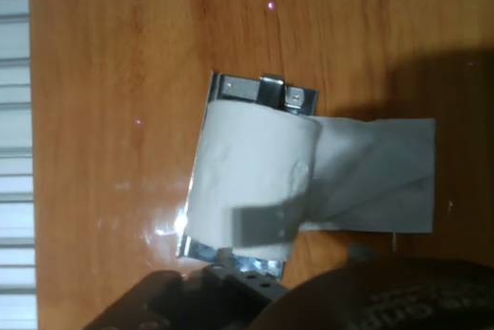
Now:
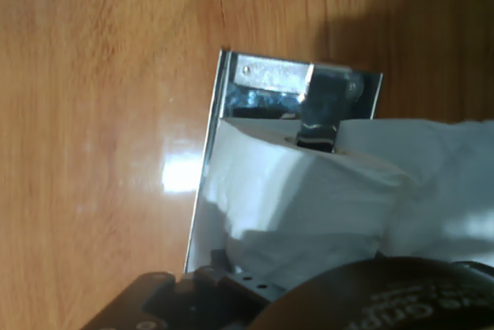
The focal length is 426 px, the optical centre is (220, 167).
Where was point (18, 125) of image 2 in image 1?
[77, 129]
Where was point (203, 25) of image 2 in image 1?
[202, 61]
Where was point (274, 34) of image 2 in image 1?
[249, 66]
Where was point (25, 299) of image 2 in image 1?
[75, 253]
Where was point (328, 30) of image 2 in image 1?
[284, 63]
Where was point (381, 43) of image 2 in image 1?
[319, 71]
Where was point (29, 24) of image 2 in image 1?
[87, 62]
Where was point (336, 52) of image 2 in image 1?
[290, 77]
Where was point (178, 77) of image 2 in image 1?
[186, 94]
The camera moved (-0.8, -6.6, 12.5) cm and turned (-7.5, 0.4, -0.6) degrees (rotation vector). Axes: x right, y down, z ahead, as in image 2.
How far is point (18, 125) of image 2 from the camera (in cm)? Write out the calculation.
In image 1: (77, 129)
Lens distortion: small
Without the rotation = (77, 129) rotated by (7.5, -0.4, 0.6) degrees = (71, 70)
Parallax in y = 70 - 125 = -55 px
Pixels from centre = 70 - 167 = -97 px
Depth = (focal length × move down - pixels from centre × move ahead) / parallax = (426 × (-6.6) - (-97) × 12.5) / (-55) = (-2811.6 - (-1212.5)) / (-55) = -1599.1 / (-55) = 29.1 cm
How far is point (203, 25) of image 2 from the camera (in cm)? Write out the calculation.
In image 1: (202, 61)
Lens distortion: small
Without the rotation = (202, 61) rotated by (7.5, -0.4, 0.6) degrees = (200, -1)
Parallax in y = -1 - 25 = -26 px
Pixels from centre = -1 - 167 = -168 px
Depth = (focal length × move down - pixels from centre × move ahead) / parallax = (426 × (-6.6) - (-168) × 12.5) / (-26) = (-2811.6 - (-2100)) / (-26) = -711.6 / (-26) = 27.4 cm
